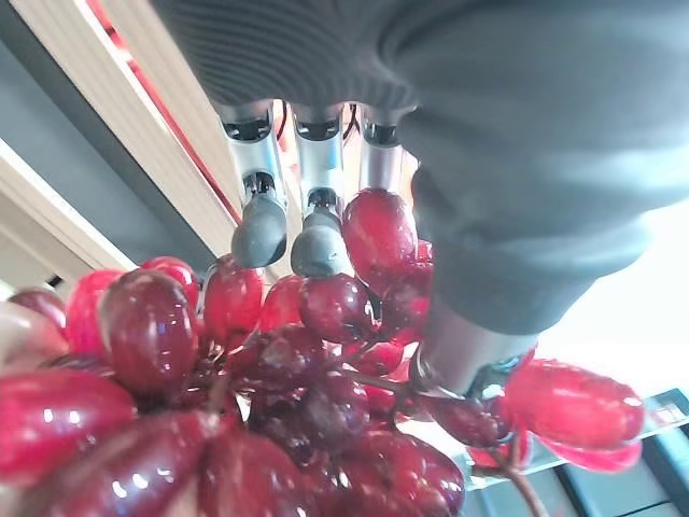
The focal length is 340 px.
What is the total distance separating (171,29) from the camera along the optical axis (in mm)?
62

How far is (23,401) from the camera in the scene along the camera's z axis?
0.060 meters

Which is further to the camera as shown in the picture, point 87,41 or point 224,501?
point 87,41

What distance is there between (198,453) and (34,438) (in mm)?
28

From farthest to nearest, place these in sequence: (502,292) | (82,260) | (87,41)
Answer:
(82,260)
(87,41)
(502,292)

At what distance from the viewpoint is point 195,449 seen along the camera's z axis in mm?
71

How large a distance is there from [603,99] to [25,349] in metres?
0.139

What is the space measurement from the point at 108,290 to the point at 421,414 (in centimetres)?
8.4

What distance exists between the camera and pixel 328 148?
119 millimetres

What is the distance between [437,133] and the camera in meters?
0.050

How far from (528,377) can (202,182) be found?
26.1 centimetres

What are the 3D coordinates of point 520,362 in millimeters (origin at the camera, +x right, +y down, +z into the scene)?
(38, 19, 76)

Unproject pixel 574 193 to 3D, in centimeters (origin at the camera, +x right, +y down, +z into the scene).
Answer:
(2.9, -1.1, 4.3)

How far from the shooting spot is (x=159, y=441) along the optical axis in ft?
0.221

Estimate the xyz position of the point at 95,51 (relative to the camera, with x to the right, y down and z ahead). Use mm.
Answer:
(-154, -138, 205)

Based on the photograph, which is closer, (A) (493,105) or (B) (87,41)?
(A) (493,105)

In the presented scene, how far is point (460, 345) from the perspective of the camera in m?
0.072

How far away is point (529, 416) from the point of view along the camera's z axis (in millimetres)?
84

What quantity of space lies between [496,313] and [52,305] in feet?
0.431

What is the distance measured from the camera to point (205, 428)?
0.075 metres

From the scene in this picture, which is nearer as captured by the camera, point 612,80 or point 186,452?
point 612,80

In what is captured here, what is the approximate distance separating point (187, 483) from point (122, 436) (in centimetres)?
1.5

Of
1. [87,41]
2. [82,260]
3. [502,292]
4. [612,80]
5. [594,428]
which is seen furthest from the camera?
[82,260]
